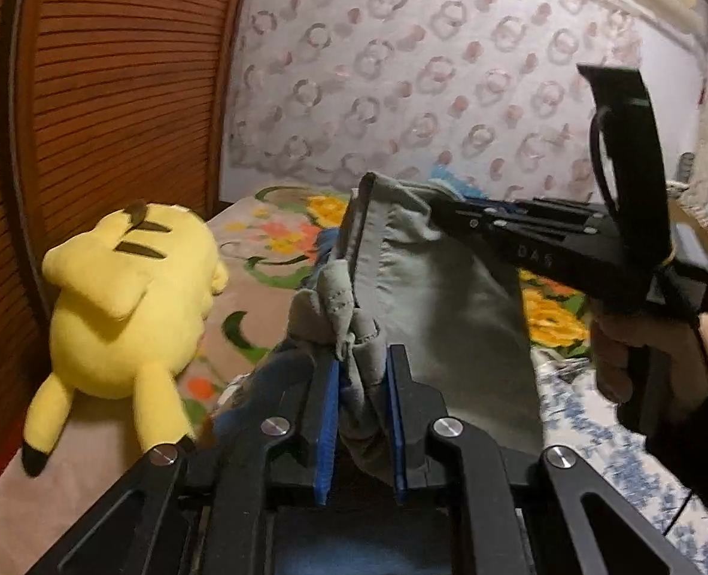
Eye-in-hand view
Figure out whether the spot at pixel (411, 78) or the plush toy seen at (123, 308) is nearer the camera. The plush toy seen at (123, 308)
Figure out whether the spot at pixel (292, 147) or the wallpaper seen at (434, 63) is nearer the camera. The wallpaper seen at (434, 63)
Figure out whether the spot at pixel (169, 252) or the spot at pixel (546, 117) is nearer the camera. The spot at pixel (169, 252)
